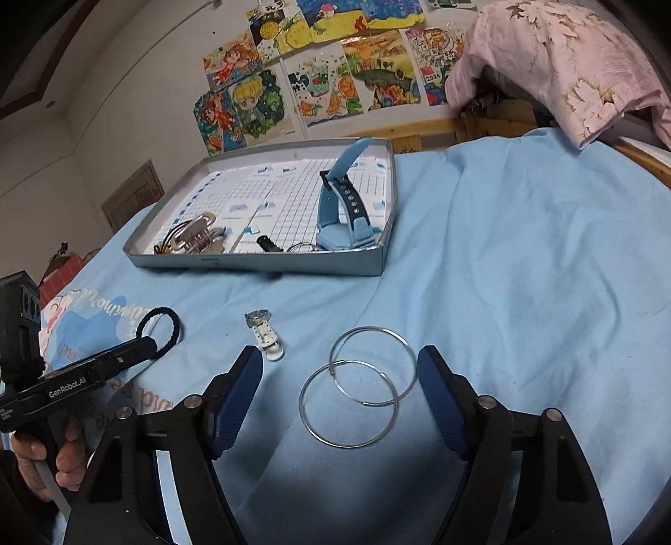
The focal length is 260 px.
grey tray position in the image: (260, 266)
